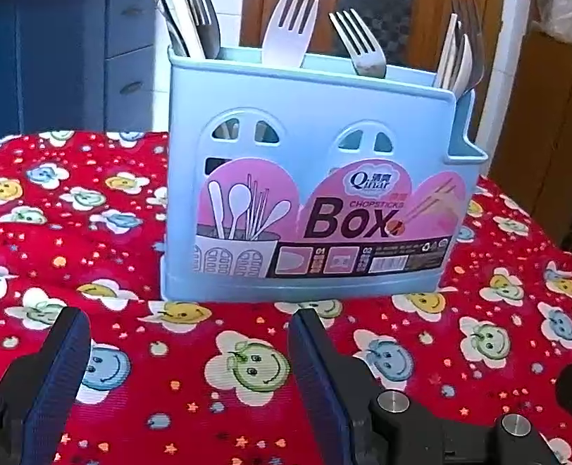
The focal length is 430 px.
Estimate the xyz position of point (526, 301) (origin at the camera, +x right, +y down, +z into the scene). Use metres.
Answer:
(0.174, 0.050, 0.274)

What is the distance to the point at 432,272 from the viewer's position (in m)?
0.280

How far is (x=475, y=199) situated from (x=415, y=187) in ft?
0.828

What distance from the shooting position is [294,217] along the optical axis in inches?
8.69

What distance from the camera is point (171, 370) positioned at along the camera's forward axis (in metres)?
0.188

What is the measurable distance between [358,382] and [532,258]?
1.098ft

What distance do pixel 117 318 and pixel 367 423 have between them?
174 millimetres

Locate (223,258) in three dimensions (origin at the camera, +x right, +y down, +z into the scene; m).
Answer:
(-0.033, 0.014, 0.228)

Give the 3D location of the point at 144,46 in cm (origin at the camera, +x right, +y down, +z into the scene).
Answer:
(-43.1, -59.0, 123.0)

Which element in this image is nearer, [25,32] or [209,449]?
[209,449]

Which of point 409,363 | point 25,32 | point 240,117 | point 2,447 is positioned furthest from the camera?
point 25,32

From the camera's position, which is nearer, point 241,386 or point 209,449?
point 209,449

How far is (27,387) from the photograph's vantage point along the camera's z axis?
2.84 inches

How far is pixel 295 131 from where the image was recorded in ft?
0.651

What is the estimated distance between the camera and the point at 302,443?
0.570 ft

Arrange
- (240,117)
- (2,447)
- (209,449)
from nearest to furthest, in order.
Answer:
1. (2,447)
2. (209,449)
3. (240,117)

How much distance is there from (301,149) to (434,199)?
92 mm

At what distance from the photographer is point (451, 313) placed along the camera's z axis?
258 millimetres

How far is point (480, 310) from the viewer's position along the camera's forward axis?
265 millimetres

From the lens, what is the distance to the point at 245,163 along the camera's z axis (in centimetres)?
20.2

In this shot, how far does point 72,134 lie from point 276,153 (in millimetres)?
297

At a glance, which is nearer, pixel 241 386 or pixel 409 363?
pixel 241 386

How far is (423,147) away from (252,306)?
12.4cm
